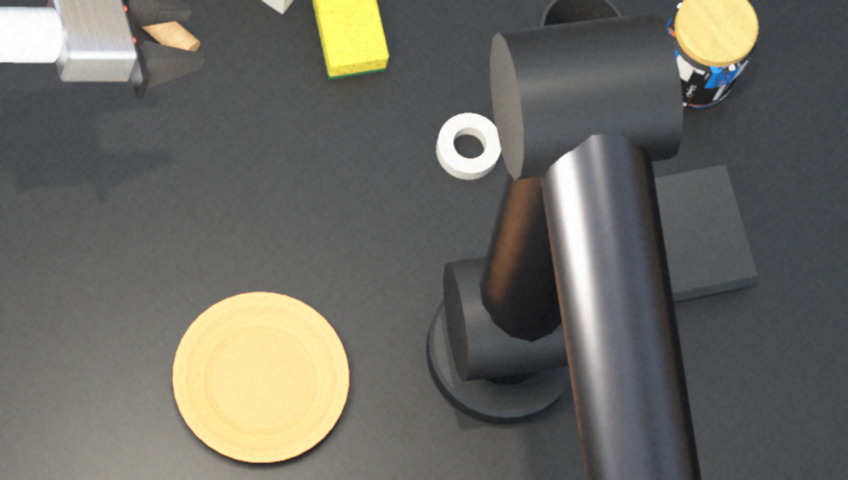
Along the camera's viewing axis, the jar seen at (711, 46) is 2.08 meters out.
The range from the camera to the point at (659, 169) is 2.16 meters.
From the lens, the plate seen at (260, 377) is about 2.05 meters away.
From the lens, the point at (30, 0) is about 2.15 meters away.
